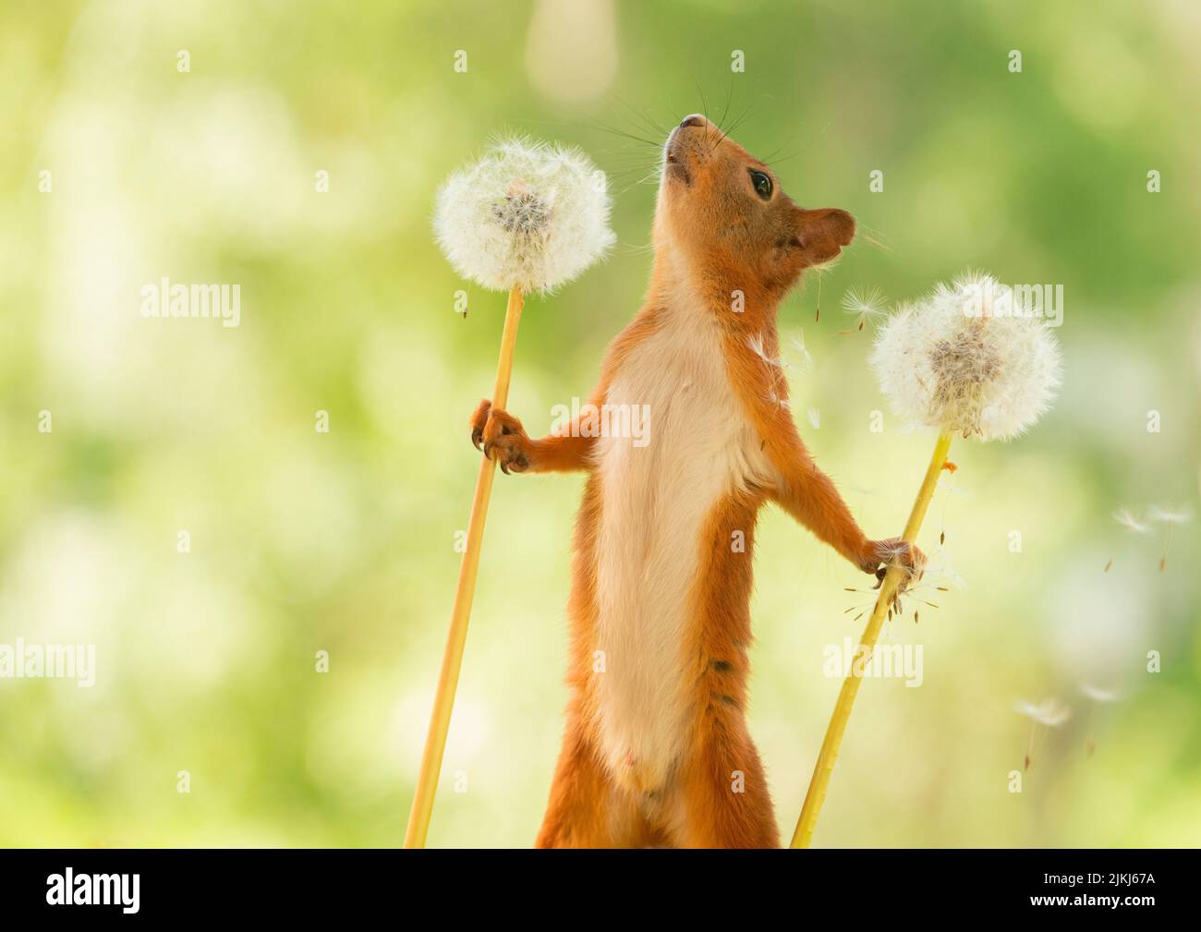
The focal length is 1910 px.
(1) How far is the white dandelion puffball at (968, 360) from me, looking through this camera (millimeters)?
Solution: 459 mm
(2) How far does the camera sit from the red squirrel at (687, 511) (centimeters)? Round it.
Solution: 49 cm
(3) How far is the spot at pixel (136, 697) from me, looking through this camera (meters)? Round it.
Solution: 0.60 m
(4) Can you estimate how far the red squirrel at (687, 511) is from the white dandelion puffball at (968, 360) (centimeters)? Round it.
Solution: 8 cm
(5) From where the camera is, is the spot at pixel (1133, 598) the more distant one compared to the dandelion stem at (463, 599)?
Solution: yes
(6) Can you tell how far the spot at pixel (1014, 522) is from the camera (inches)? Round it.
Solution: 24 in
